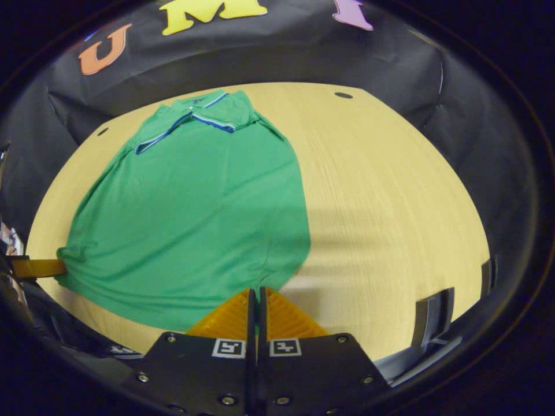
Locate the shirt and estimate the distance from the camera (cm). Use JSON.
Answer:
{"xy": [191, 214], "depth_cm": 19.6}

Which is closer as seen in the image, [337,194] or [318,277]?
[318,277]

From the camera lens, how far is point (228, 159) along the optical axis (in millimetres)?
249

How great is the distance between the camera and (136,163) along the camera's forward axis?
0.25m

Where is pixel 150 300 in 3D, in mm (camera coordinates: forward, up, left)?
(132, -106, 126)

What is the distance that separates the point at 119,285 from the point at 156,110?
0.57m

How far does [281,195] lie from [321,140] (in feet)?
0.47

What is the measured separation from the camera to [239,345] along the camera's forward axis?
59 millimetres

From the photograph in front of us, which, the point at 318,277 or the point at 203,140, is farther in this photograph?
the point at 203,140

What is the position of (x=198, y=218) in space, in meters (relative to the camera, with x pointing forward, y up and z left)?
(0.193, -0.013, 0.088)

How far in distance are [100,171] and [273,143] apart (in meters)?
0.37

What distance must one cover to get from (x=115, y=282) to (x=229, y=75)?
2.243 feet

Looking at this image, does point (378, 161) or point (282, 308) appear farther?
point (378, 161)

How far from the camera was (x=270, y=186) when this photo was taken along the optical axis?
0.22m

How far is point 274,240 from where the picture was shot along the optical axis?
0.18 metres

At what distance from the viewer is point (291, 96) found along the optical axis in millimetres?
400

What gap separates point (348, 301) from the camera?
0.14 m

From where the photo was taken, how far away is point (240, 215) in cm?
19.6
